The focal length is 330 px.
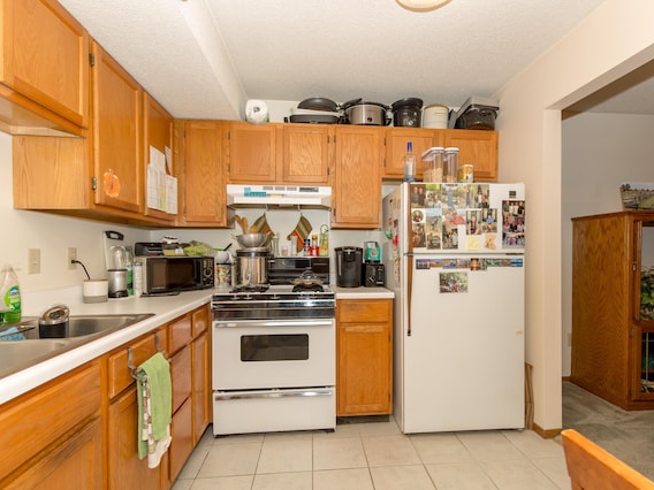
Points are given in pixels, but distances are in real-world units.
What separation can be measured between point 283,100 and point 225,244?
1360 millimetres

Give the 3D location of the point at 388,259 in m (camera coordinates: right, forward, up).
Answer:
(0.49, 2.60, -0.11)

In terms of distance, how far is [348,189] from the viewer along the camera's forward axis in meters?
2.66

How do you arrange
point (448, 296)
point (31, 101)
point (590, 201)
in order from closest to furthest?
point (31, 101) < point (448, 296) < point (590, 201)

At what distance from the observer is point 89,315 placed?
1.56 m

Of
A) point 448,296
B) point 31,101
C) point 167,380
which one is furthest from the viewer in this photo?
point 448,296

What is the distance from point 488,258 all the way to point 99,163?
2242 millimetres

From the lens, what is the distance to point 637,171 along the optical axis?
10.2 feet

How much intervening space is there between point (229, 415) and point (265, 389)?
0.28 meters

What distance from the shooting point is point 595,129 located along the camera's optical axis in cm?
310

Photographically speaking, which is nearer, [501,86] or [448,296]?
[448,296]

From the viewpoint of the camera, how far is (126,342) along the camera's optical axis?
126 cm

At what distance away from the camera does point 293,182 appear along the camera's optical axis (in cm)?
265

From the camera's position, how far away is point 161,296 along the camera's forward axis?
224 cm

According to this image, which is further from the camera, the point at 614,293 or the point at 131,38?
the point at 614,293

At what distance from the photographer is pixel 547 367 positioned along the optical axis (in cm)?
216

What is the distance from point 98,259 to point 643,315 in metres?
3.99

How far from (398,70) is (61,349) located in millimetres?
2436

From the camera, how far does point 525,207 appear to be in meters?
2.27

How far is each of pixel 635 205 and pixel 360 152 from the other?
2684 millimetres

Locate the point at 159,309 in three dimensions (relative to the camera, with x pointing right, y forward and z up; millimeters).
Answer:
(-824, 1681, -322)

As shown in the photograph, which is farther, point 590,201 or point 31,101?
point 590,201

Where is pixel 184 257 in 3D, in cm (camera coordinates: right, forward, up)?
(-101, 241, -9)
